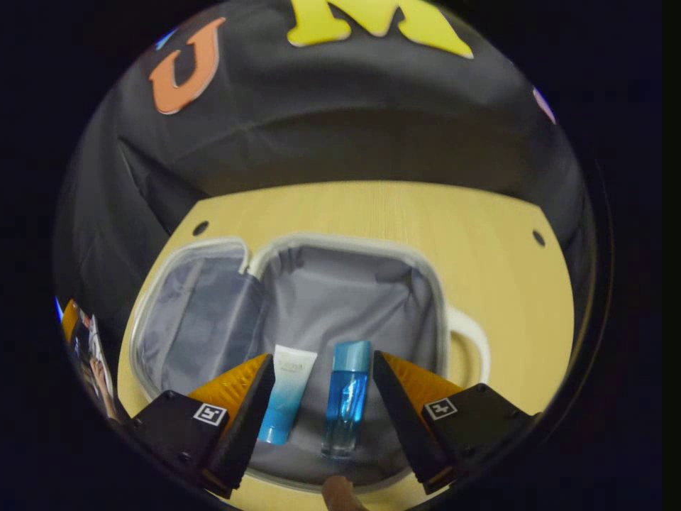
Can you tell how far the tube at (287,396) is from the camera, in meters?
0.197 meters

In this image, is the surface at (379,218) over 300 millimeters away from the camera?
yep

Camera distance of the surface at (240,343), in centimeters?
20.9 centimeters

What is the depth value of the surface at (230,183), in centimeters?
51.4 centimeters

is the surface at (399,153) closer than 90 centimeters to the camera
yep

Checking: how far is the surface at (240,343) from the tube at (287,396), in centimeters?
8.2 centimeters

